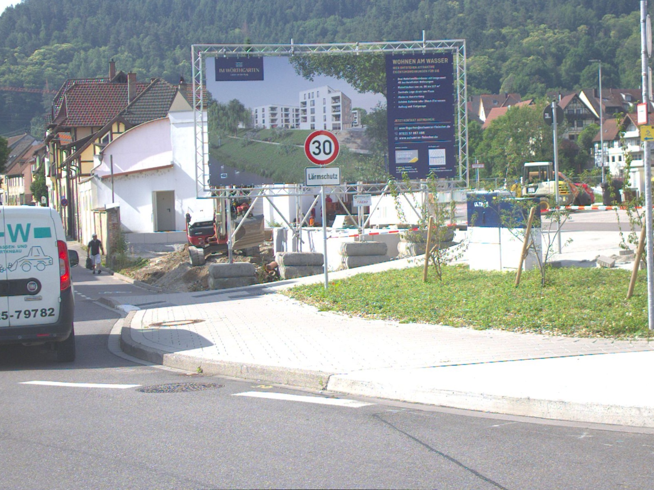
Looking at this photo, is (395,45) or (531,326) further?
(395,45)

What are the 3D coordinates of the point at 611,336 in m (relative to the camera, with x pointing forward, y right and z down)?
(13.80, 2.79, 0.89)

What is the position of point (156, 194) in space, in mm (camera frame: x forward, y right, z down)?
(70911, -8626, -2541)

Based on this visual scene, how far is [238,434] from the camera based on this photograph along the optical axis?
982 centimetres

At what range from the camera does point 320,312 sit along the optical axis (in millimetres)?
18259

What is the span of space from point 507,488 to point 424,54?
26.4 m

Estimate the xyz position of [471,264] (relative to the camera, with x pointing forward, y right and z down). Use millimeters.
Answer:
(25136, 2579, 342)

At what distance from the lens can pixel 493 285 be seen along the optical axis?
19463mm

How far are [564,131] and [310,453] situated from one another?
17106 millimetres

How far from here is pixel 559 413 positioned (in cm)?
1007

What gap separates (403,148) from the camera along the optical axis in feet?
110

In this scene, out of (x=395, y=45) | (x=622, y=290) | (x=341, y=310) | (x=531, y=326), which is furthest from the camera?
(x=395, y=45)

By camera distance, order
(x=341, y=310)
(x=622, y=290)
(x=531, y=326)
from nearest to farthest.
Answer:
(x=531, y=326)
(x=622, y=290)
(x=341, y=310)

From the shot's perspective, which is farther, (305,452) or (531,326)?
(531,326)

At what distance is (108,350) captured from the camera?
1709 cm

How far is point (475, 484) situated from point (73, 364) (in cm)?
859

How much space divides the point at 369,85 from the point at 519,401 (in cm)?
2363

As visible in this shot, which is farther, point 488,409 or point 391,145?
point 391,145

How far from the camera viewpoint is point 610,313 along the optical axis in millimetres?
14873

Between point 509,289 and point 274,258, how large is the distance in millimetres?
21548

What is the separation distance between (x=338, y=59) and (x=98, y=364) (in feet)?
61.8

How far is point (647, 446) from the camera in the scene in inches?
352

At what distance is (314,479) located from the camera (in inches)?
321
